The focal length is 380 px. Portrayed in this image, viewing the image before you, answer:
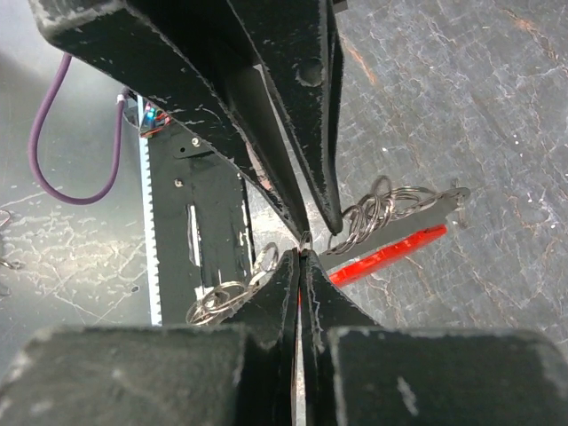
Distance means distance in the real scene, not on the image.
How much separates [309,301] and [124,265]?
1.363 feet

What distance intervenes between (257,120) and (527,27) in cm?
41.3

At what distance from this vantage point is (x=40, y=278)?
0.49 metres

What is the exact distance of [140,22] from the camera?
81 mm

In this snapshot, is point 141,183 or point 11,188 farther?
point 11,188

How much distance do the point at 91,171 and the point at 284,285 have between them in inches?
18.56

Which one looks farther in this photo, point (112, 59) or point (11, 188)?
point (11, 188)

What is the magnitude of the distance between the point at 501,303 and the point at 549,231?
83mm

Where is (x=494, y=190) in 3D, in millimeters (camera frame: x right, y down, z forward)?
(211, -23, 372)

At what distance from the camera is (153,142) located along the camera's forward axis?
483 mm

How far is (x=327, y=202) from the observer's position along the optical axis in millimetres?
148

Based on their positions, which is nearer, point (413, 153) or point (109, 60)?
point (109, 60)

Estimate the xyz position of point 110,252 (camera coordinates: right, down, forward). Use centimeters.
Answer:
(-20.7, 4.8, 47.1)

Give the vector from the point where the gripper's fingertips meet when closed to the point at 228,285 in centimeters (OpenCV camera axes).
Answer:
(-6.6, 6.1, 27.0)

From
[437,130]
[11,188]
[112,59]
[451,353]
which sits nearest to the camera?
[451,353]

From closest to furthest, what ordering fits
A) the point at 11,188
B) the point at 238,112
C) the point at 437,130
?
the point at 238,112
the point at 437,130
the point at 11,188

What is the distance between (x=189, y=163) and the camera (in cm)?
46.5

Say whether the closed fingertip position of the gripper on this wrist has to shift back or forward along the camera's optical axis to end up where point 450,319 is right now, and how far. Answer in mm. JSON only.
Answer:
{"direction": "forward", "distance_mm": 212}

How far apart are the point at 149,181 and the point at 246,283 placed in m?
0.18

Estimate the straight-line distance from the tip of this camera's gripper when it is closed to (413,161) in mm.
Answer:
291

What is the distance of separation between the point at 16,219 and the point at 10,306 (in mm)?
111

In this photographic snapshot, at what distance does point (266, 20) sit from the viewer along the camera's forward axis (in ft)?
0.29

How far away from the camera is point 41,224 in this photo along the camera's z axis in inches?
19.93

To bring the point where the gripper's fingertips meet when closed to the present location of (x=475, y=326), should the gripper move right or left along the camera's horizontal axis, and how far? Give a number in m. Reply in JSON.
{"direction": "right", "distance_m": 0.176}

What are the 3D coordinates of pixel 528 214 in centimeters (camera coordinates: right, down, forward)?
(23.9, 0.1, 36.0)

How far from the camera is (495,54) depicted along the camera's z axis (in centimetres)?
39.7

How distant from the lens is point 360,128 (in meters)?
0.42
